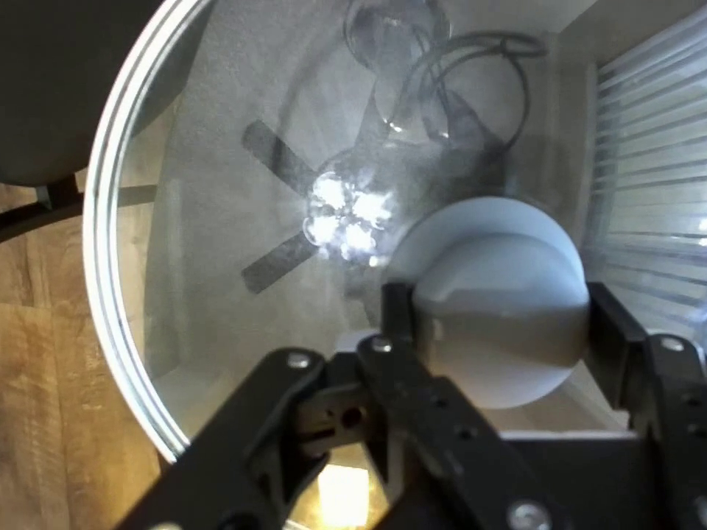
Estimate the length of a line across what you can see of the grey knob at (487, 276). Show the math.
Real size ≈ 6.4 cm
Edge pixels: (460, 202), (534, 401)
Size in pixels = √((534 − 460)² + (401 − 202)²) = 212 px
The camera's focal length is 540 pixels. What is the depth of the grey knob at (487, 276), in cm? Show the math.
Distance from the camera = focal length × real size ÷ size in pixels = 540 × 6.4 ÷ 212 = 16.3 cm
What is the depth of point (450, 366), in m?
0.154
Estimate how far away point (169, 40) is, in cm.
17.8
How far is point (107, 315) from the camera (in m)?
0.199
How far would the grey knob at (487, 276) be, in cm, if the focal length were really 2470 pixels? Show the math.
Distance from the camera = focal length × real size ÷ size in pixels = 2470 × 6.4 ÷ 212 = 74.6 cm
